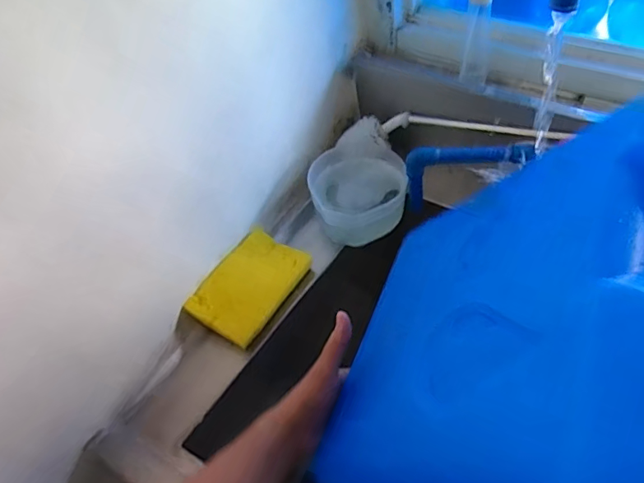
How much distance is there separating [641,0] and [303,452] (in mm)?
800

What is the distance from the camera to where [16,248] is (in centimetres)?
41.6

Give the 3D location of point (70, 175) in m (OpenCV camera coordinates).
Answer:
(-0.206, -0.056, 0.441)

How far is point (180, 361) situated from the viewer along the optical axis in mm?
647

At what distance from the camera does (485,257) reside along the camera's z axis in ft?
1.334

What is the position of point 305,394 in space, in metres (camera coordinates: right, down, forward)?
(-0.013, 0.143, 0.481)

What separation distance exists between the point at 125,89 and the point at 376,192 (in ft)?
1.247

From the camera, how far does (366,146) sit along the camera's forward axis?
30.11 inches

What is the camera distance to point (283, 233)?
0.752 metres

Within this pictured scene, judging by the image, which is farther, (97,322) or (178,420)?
(178,420)

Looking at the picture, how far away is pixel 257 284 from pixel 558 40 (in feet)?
1.478

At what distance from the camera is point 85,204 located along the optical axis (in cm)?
46.2

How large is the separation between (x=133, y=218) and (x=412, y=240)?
296mm

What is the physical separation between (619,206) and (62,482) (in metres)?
0.595

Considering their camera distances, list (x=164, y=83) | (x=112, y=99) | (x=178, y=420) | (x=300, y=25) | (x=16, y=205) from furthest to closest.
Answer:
(x=300, y=25)
(x=178, y=420)
(x=164, y=83)
(x=112, y=99)
(x=16, y=205)

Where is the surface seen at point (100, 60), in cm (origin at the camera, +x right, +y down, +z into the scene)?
(-17.8, -14.9, 42.7)

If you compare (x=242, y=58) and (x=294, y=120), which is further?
(x=294, y=120)

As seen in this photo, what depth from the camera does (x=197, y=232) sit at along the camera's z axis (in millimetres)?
627

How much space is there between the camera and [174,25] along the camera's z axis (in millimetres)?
486

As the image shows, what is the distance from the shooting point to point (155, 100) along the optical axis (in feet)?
1.629

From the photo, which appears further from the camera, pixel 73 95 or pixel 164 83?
pixel 164 83

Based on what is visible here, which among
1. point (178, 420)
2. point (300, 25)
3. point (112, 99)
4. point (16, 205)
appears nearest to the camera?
point (16, 205)

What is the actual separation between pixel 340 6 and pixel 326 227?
1.073 feet
